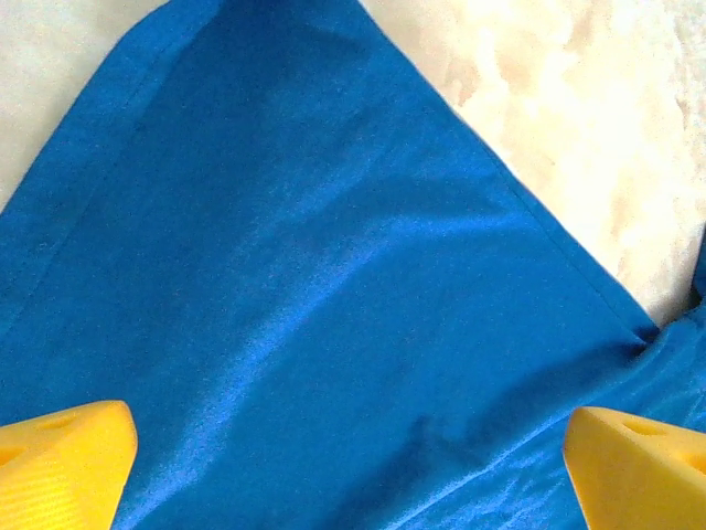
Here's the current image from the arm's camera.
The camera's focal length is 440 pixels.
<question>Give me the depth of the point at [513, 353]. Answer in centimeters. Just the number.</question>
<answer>24.3</answer>
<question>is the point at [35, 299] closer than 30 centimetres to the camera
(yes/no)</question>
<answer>Yes</answer>
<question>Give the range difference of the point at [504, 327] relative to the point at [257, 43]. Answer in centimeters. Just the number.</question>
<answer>8.3</answer>
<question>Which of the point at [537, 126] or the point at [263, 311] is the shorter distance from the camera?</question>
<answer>point at [263, 311]</answer>
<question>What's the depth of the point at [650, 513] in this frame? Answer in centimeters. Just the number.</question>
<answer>7.0</answer>
